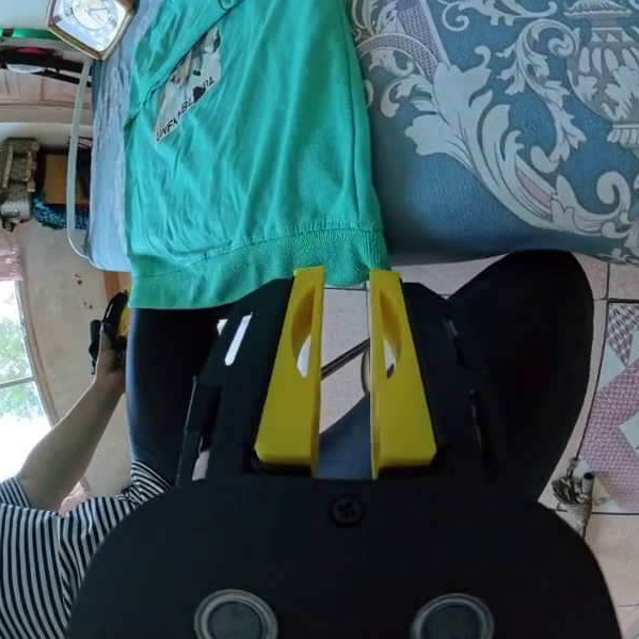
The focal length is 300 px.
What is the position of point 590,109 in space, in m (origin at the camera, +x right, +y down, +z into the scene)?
(0.183, -0.137, 0.114)

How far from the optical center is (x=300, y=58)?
0.238 m

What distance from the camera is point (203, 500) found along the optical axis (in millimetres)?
52

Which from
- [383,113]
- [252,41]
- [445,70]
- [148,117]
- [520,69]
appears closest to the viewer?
[520,69]

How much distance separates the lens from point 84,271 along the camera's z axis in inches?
127.76

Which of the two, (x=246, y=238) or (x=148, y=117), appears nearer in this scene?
(x=246, y=238)

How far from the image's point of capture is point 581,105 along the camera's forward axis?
0.117 meters

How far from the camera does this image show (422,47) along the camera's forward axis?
0.180 meters

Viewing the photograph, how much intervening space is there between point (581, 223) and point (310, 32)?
31.8 centimetres

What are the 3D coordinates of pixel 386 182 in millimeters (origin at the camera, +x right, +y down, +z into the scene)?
(56, -116, 233)

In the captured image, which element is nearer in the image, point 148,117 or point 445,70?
point 445,70

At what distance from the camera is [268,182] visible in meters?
0.310

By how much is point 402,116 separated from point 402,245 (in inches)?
4.58

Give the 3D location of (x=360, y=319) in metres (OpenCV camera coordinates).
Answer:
(0.152, 0.000, 1.119)

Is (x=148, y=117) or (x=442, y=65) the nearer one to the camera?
(x=442, y=65)

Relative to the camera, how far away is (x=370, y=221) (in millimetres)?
238

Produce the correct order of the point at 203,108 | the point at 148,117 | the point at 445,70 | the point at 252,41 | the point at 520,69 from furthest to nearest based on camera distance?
the point at 148,117
the point at 203,108
the point at 252,41
the point at 445,70
the point at 520,69

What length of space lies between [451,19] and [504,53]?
6.3cm

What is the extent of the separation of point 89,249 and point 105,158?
0.478 metres

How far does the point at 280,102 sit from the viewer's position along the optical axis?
27.8 cm

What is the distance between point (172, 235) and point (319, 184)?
372 millimetres

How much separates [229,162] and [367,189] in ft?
0.748

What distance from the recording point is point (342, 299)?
45.98 inches
